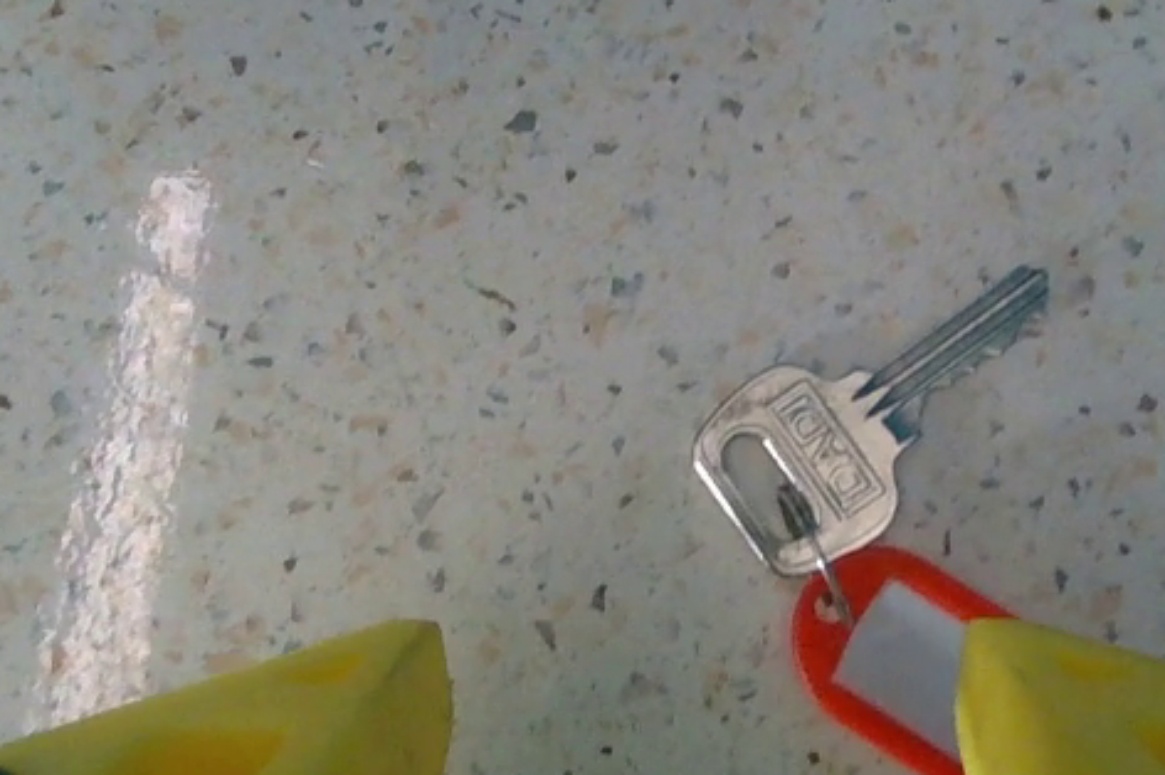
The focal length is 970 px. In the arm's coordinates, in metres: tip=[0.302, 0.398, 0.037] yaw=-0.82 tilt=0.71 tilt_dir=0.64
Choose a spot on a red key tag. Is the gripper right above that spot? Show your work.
Red key tag: pixel (884, 675)
Spot straight below the gripper: (682, 644)
Offset right in the image ~ 0.025 m
Offset up in the image ~ -0.004 m
Image right, in the arm's axes = (cos(yaw), sin(yaw)) = (cos(-0.82), sin(-0.82)) = (0.682, -0.731)
Image up, in the arm's axes = (-sin(yaw), cos(yaw)) = (0.731, 0.682)
Move = offset right * image right + offset up * image up = 0.025 * (0.682, -0.731) + (-0.004) * (0.731, 0.682) = (0.014, -0.021) m
New position = tip + move = (0.302, 0.398) + (0.014, -0.021) = (0.316, 0.377) m
Distance to move = sqrt(0.014**2 + (-0.021)**2) = 0.025 m
Lined up (within 0.02 m)? 0.025 >= 0.02, so no
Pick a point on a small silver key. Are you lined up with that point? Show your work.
Small silver key: pixel (835, 435)
Spot straight below the gripper: (682, 644)
Offset right in the image ~ 0.020 m
Offset up in the image ~ 0.025 m
Image right, in the arm's axes = (cos(yaw), sin(yaw)) = (cos(-0.82), sin(-0.82)) = (0.682, -0.731)
Image up, in the arm's axes = (-sin(yaw), cos(yaw)) = (0.731, 0.682)
Move = offset right * image right + offset up * image up = 0.020 * (0.682, -0.731) + 0.025 * (0.731, 0.682) = (0.032, 0.002) m
New position = tip + move = (0.302, 0.398) + (0.032, 0.002) = (0.334, 0.400) m
Distance to move = sqrt(0.032**2 + 0.002**2) = 0.032 m
Lined up (within 0.02 m)? 0.032 >= 0.02, so no
